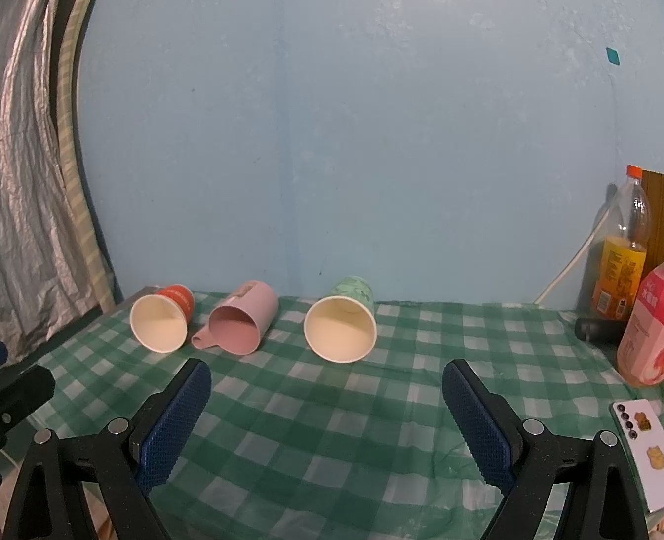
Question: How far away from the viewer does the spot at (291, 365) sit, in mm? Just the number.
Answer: 357

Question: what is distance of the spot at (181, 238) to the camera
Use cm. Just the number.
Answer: 54.8

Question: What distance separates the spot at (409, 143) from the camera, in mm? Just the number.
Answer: 406

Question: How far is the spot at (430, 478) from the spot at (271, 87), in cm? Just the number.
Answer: 53.7

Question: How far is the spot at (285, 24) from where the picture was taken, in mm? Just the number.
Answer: 367

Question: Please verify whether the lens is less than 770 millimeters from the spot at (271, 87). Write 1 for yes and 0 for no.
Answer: 1

